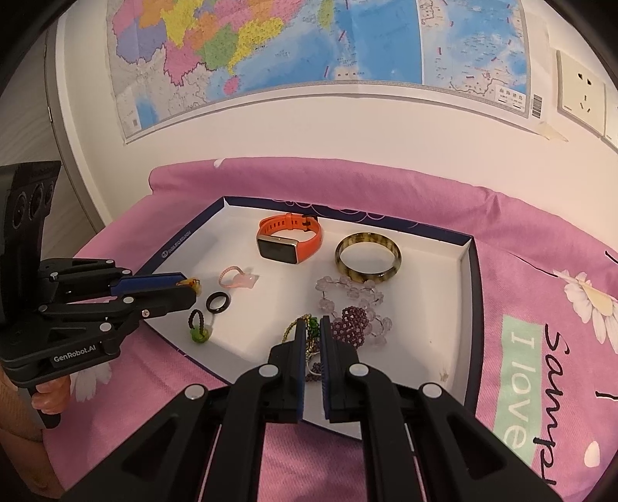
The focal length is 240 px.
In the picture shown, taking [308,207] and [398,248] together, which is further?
[308,207]

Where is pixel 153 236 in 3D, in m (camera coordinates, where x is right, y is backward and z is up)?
(-0.244, -0.306, 0.047)

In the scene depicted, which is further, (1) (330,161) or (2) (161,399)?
(1) (330,161)

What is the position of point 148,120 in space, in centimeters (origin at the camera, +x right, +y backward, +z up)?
(-40.0, -39.4, 36.3)

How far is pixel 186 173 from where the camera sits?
42.3 centimetres

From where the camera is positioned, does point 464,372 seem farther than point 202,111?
No

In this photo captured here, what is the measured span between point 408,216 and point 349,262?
0.13 m

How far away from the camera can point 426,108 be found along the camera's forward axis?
0.668 feet

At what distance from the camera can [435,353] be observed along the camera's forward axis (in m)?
0.14

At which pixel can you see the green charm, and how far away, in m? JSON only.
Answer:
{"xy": [199, 336], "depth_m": 0.167}

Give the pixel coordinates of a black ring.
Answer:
[218, 302]

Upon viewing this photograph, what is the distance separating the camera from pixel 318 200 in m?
0.33

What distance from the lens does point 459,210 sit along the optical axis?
244mm

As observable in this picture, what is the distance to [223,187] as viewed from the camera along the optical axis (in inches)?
15.43

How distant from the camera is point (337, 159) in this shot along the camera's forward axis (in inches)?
11.80

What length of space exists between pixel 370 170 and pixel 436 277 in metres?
0.16

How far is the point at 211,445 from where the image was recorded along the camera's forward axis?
0.06 m

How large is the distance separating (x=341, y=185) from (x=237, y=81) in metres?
0.24

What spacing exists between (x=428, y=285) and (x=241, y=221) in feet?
0.76
